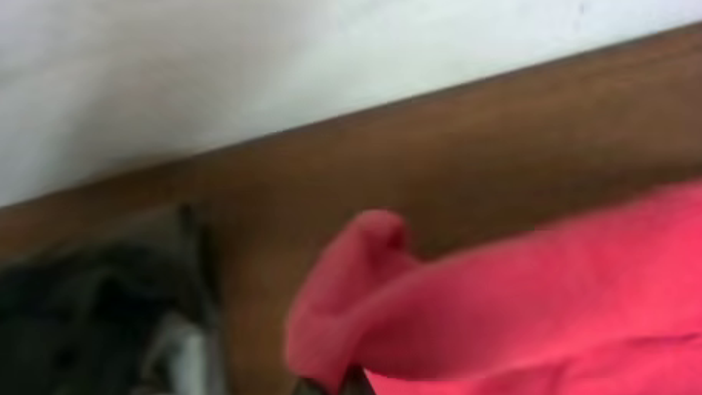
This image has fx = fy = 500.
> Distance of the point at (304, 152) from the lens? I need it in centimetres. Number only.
32.1
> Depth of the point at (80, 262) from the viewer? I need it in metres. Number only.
0.277
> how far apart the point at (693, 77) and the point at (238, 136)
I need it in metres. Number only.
0.259
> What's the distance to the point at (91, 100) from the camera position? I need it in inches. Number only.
11.5
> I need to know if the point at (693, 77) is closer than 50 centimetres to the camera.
yes
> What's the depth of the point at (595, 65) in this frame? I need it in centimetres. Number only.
26.5
